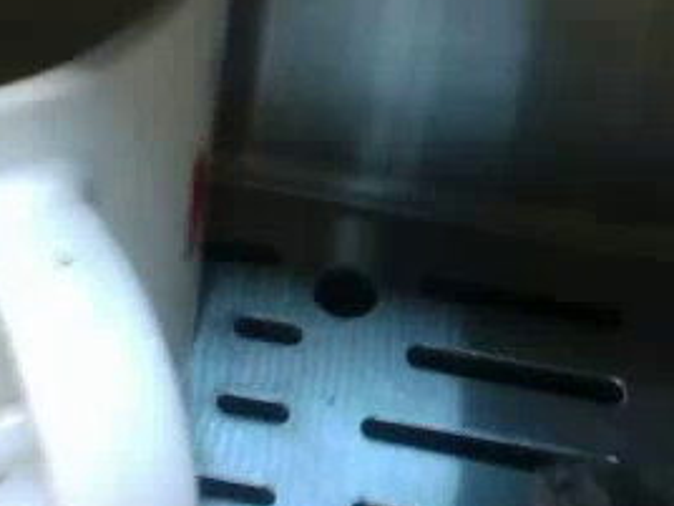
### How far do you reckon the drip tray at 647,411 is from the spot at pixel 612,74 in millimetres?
around 56 mm

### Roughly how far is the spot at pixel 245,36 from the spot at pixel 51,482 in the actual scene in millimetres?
around 112 mm

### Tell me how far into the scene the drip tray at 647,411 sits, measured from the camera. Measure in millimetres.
around 260 mm

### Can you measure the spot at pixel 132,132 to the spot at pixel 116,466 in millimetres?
around 40 mm

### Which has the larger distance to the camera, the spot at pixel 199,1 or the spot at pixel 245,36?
the spot at pixel 245,36

